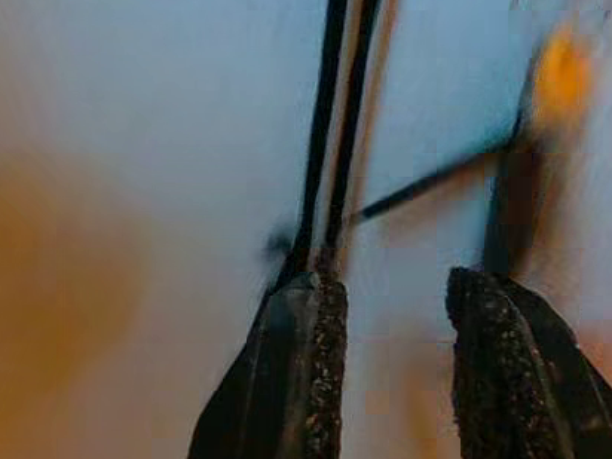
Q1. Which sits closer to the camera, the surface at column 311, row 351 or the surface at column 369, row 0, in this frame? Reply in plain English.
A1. The surface at column 311, row 351, it seems.

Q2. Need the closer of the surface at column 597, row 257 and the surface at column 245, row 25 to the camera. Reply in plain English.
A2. Looks like the surface at column 597, row 257.

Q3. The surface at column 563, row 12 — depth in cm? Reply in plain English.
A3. The surface at column 563, row 12 sits about 11.1 cm away.

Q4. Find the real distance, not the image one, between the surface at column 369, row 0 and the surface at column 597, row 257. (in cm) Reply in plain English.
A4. It's about 7.3 cm.

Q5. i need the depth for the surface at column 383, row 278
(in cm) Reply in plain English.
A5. Somewhere near 13.6 cm.

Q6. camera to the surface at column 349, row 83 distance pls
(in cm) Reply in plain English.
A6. Somewhere near 13.5 cm.

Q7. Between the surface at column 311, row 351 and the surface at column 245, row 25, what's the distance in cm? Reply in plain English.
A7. Around 9.6 cm, point to point.

